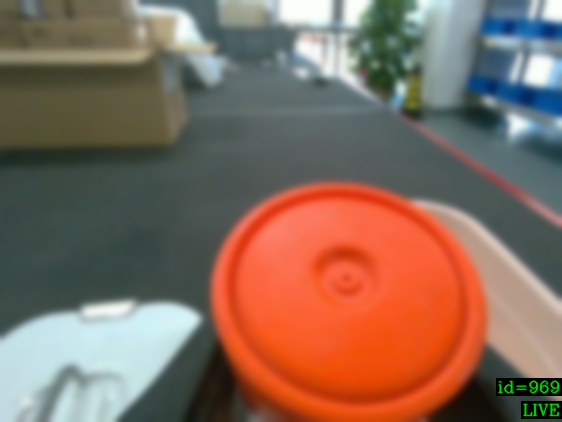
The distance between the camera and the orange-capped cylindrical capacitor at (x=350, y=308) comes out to 6.3 cm.
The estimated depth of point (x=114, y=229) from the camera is 66.9 cm.
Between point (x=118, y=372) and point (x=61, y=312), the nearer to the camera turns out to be point (x=118, y=372).
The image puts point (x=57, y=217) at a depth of 70.8 cm.
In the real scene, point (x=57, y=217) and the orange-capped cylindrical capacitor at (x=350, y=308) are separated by 77.5 cm, point to point.
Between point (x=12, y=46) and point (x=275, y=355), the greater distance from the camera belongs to point (x=12, y=46).
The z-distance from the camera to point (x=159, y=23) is 116.8 cm.
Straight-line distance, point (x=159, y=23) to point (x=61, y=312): 98.2 cm.
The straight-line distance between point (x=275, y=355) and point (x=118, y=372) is 39.8 cm.
